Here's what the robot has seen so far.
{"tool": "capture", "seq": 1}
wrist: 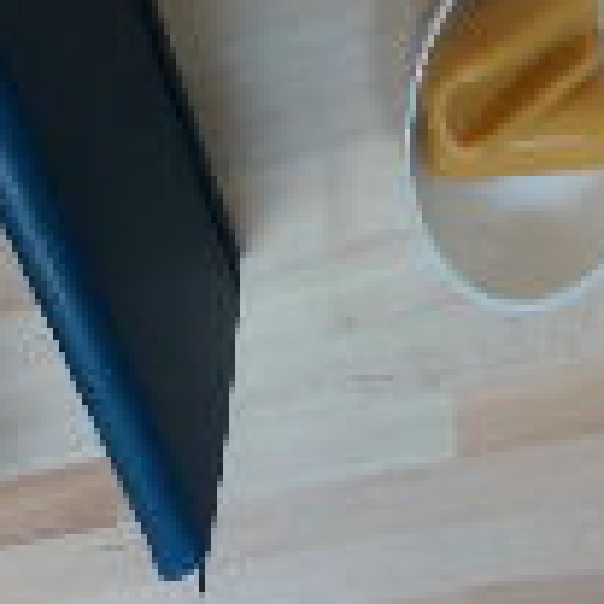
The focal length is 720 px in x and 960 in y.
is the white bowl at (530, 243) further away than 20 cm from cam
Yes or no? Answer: yes
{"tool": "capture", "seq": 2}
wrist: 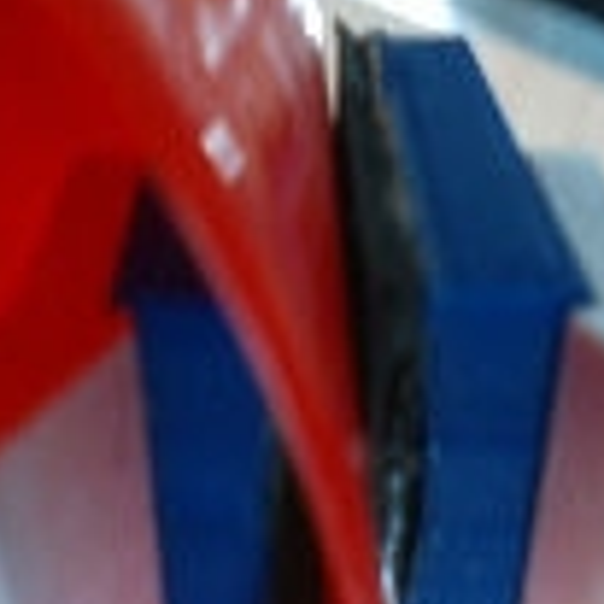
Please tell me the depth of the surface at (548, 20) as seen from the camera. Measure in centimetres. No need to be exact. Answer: 33
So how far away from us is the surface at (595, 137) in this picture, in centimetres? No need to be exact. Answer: 36
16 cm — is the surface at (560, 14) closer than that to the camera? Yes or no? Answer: no
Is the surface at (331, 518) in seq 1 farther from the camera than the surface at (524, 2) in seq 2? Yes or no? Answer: yes
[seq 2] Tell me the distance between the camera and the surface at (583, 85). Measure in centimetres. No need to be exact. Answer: 35
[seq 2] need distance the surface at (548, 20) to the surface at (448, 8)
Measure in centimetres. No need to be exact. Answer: 5
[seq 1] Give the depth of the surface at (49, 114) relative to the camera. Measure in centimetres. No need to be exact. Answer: 16
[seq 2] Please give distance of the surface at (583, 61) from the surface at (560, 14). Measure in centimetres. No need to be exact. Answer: 2
